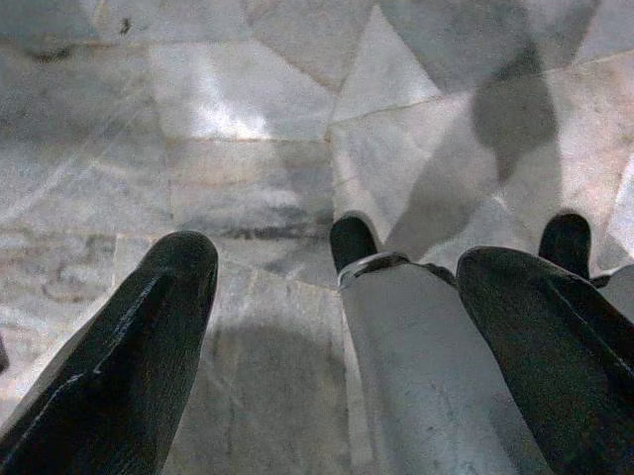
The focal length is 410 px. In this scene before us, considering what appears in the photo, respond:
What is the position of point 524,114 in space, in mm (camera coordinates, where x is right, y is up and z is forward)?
(307, 184, 599)

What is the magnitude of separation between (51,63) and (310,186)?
0.46m

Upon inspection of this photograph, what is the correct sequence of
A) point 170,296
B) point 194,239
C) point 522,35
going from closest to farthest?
point 170,296, point 194,239, point 522,35

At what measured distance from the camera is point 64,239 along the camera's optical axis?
0.66m

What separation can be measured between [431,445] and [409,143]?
55.5 centimetres

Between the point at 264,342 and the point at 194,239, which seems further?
the point at 264,342

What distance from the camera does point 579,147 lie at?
599 mm

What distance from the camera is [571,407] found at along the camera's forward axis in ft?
0.22

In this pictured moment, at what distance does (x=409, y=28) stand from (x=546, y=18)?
0.20 m

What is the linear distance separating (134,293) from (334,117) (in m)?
0.59

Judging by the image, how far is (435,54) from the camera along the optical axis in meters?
0.60

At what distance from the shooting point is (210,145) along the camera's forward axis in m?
0.64

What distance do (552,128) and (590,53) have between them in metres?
0.12

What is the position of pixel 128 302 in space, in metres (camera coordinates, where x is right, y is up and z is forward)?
(-0.031, -0.011, 0.066)

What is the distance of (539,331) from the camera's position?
0.07 meters

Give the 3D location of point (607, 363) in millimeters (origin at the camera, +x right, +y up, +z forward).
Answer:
(43, -19, 60)

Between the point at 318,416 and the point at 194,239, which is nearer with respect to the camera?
the point at 194,239

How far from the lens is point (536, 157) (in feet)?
1.98

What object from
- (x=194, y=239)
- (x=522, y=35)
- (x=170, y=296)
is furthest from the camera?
(x=522, y=35)

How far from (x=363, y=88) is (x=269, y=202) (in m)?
0.23

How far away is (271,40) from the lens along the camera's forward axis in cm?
61.4

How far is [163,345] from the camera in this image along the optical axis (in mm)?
68
